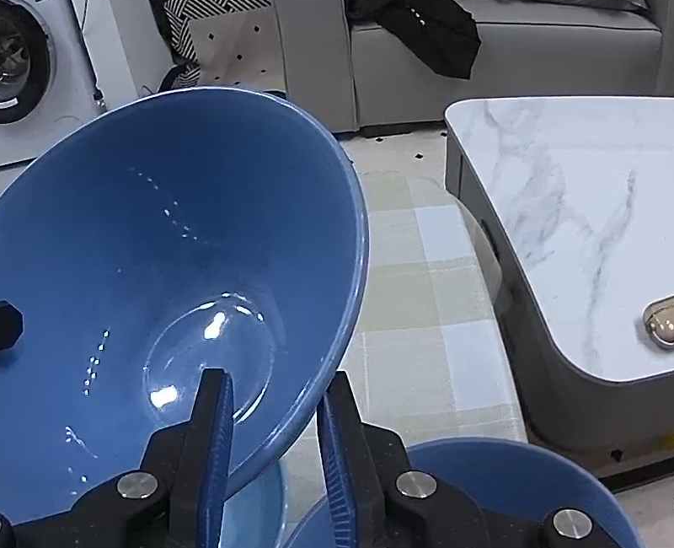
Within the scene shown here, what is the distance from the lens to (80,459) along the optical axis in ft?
0.52

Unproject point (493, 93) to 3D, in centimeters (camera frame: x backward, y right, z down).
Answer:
(-148.7, 49.7, -55.1)

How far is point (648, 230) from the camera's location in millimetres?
623

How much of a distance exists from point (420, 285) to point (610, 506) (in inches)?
10.82

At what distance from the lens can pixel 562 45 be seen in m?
1.36

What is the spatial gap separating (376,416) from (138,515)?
0.31 m

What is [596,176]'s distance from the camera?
72.3 cm

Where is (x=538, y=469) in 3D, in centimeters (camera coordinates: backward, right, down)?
(-23.8, 10.6, 9.9)

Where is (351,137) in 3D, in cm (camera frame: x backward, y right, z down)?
(-163.3, 5.3, -44.0)

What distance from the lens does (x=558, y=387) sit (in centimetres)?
52.4

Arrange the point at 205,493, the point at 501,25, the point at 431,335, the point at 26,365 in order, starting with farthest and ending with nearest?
the point at 501,25 → the point at 431,335 → the point at 26,365 → the point at 205,493

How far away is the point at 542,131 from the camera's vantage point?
32.76 inches

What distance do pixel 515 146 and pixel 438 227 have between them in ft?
1.24

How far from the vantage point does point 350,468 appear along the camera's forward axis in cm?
8.5

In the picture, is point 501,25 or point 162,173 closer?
point 162,173

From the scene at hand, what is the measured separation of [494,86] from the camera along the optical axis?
147.0 centimetres

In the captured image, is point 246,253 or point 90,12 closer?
point 246,253

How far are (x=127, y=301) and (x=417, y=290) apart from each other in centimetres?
29.7

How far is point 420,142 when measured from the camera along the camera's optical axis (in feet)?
5.20

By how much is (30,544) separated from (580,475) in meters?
0.24

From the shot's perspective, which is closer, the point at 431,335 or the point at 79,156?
the point at 79,156

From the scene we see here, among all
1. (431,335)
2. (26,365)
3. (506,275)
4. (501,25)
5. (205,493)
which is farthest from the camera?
(501,25)

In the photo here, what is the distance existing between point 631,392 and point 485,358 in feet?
0.72
